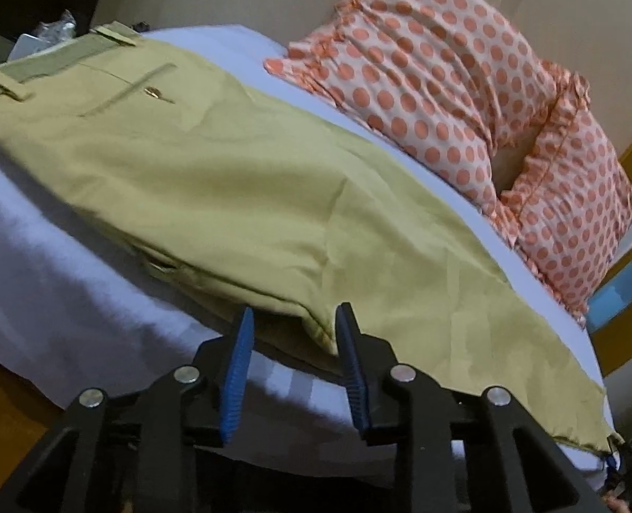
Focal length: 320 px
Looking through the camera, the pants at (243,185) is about 16.2 cm away.
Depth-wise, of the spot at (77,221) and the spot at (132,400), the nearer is the spot at (132,400).
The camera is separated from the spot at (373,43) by 40.9 cm.
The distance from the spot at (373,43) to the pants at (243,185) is 39.8 cm.
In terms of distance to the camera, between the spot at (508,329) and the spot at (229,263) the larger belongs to the spot at (508,329).
